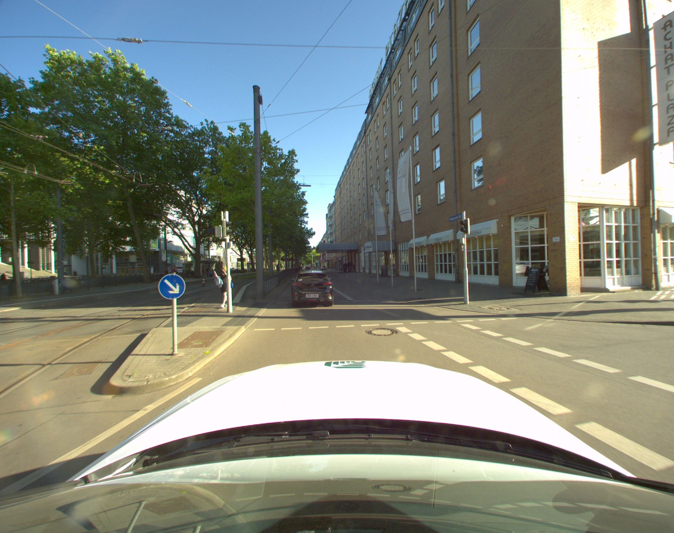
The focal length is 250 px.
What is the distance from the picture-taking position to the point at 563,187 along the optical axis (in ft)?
34.2

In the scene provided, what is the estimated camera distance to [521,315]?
772 cm

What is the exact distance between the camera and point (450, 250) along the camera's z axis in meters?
18.8

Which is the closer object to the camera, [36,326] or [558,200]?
[36,326]

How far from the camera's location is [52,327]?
7.05m

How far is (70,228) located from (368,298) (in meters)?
50.4

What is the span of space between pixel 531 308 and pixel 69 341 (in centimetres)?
1280

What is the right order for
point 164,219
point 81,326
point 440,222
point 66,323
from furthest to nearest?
1. point 164,219
2. point 440,222
3. point 66,323
4. point 81,326

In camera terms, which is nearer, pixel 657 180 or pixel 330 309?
pixel 330 309

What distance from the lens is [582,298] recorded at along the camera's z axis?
9.67m

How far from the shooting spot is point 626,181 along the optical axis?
1148 centimetres

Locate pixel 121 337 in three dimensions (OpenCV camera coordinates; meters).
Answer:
(-4.92, 1.60, 5.64)

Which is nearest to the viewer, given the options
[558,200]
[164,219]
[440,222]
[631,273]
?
[558,200]

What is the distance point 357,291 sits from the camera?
51.7 feet

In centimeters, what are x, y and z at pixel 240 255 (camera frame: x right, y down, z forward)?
(-2365, -222, 5903)

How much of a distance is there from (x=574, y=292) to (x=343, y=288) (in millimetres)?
12139

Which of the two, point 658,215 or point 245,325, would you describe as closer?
point 245,325

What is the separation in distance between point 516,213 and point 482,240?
299 centimetres

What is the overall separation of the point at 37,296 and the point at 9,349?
15179 millimetres

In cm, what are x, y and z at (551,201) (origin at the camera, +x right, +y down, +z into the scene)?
(910, -273, 1091)

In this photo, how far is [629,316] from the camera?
6.87m

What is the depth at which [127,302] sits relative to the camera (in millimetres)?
12224

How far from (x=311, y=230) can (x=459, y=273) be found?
1038 inches
